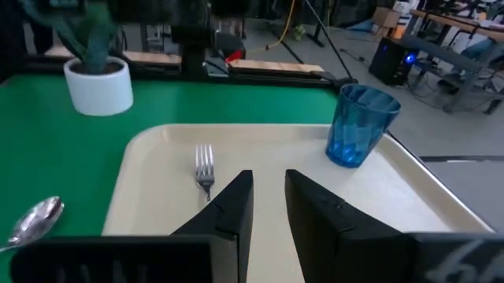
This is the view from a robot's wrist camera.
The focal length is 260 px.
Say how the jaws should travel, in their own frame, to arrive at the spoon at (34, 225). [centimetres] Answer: left: 22.6cm; down: 11.3cm; forward: 11.0cm
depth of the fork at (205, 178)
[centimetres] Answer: roughly 35.0cm
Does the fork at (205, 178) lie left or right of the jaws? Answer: left
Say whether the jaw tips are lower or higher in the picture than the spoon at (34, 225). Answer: higher
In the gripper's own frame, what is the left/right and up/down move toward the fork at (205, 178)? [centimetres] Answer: left: 7.2cm; down: 11.7cm
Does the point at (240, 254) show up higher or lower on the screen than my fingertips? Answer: lower
